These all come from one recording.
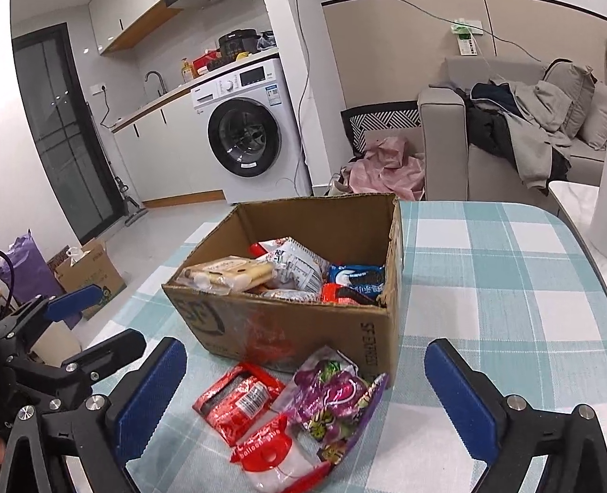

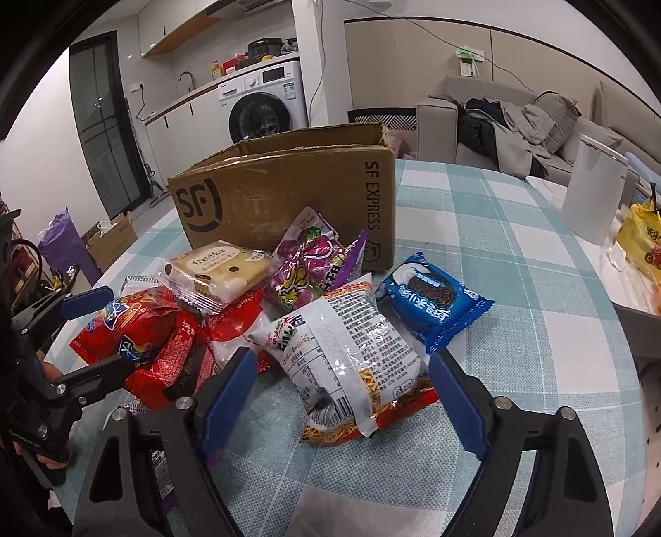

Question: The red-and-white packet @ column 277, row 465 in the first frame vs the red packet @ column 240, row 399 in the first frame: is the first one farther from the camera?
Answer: no

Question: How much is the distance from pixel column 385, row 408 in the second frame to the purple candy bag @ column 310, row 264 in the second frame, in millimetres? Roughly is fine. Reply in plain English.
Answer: Close to 111 mm.

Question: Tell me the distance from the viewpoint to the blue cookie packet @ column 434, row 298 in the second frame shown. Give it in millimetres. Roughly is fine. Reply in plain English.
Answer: Approximately 181 mm.

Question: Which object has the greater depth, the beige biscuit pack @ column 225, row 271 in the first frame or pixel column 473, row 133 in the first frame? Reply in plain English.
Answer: I think pixel column 473, row 133 in the first frame.

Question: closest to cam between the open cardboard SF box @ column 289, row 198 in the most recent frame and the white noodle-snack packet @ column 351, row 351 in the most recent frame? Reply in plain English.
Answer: The white noodle-snack packet is closer.

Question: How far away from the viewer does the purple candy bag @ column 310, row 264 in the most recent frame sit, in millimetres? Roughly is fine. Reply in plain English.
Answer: 184 mm, roughly.

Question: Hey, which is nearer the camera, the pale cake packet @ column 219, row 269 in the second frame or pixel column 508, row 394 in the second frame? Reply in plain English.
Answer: pixel column 508, row 394 in the second frame

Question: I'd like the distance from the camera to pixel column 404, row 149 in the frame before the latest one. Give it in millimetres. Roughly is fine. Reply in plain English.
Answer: Around 2080 mm.

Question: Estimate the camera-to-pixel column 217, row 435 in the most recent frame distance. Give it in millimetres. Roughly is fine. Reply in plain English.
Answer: Looks like 63 mm.

